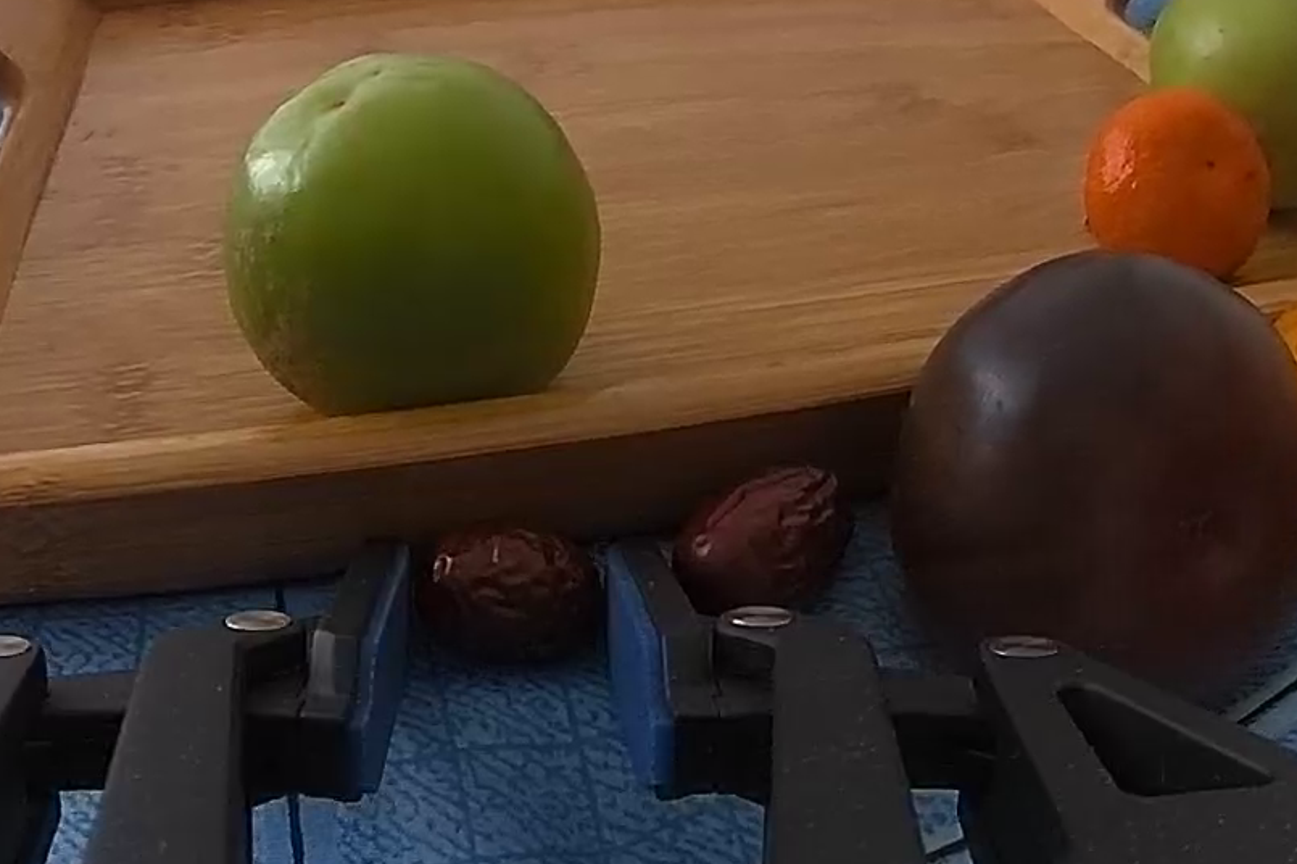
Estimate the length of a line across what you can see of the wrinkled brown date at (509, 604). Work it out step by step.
Physical size ~ 1.9 cm
Opposite edges: (509, 529), (509, 666)
Apparent size = 666 - 529 = 137 px
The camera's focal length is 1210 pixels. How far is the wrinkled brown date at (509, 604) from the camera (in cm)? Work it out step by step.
Depth = focal length * physical size / apparent size = 1210 * 1.9 / 137 = 16.8 cm
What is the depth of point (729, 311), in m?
0.220
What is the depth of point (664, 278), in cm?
23.0
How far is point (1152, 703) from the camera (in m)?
0.083
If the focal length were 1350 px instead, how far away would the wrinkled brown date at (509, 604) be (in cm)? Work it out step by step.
Depth = focal length * physical size / apparent size = 1350 * 1.9 / 137 = 18.7 cm
